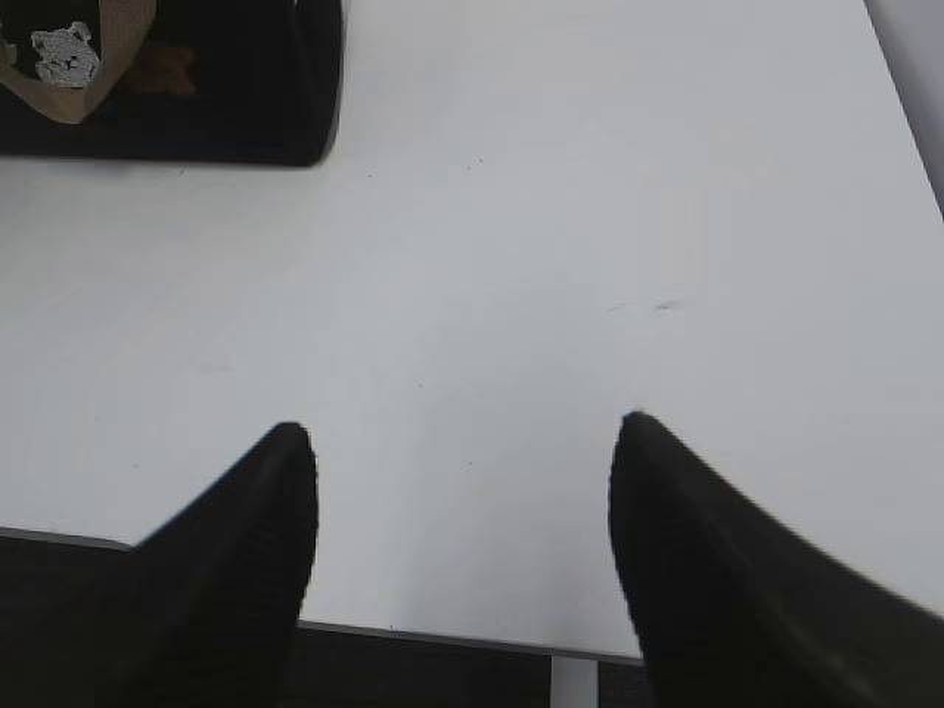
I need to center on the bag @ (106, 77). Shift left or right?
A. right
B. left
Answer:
B
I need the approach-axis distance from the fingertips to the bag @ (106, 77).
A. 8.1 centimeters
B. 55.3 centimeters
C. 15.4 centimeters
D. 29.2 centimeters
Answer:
D
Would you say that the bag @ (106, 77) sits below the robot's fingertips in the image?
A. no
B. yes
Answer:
A
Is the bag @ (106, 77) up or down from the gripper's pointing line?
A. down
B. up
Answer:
B
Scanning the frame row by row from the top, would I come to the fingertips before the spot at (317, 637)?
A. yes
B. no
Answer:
A
